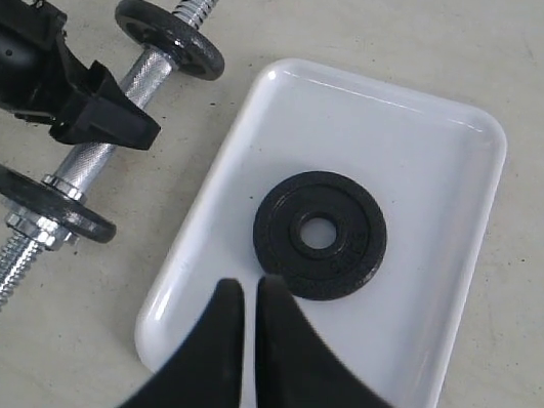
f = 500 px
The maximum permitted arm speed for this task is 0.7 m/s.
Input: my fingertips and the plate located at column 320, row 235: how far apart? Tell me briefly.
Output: Measured from the fingertips, the plate located at column 320, row 235 is 25.1 centimeters away.
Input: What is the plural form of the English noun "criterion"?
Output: Criteria
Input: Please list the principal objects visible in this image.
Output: Dumbbell, weight plate, tray, black grippers
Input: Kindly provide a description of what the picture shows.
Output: A black gripper is positioned at a metal dumbbell bar with black discs, beside a white tray holding a black ring-shaped disc, while dark gripper fingers appear at the bottom edge.
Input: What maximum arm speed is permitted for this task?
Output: The maximum permitted arm speed is 0.7 m/s.
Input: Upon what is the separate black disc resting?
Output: On the white tray
